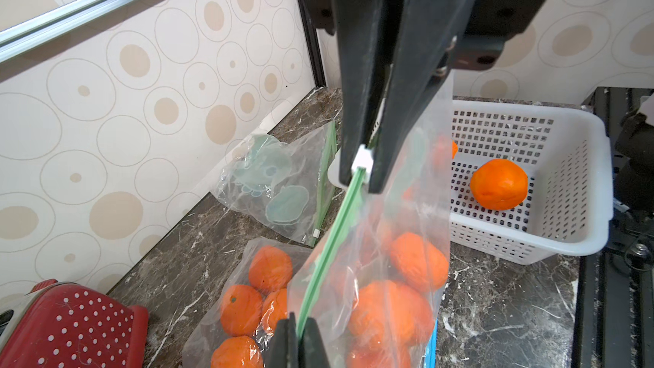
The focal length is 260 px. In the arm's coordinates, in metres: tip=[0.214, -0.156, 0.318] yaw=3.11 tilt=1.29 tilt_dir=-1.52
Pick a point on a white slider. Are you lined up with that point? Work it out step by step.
White slider: at (361, 159)
Going straight down, the gripper lands: below the image
Error right in the image ≈ 0.037 m
Error up in the image ≈ 0.054 m
Image right, in the arm's axes = (cos(yaw), sin(yaw)) = (cos(3.11), sin(3.11)) = (-1.000, 0.032)
Image up, in the arm's axes = (-sin(yaw), cos(yaw)) = (-0.032, -1.000)
Move = error right × image right + error up × image up = 0.037 × (-1.000, 0.032) + 0.054 × (-0.032, -1.000) = (-0.039, -0.053) m
Goal = tip + move = (0.214, -0.156) + (-0.039, -0.053) = (0.175, -0.209) m
Length of the move = √((-0.039)² + (-0.053)²) = 0.066 m
Lined up (within 0.02 m)? 0.066 ≥ 0.02, so no
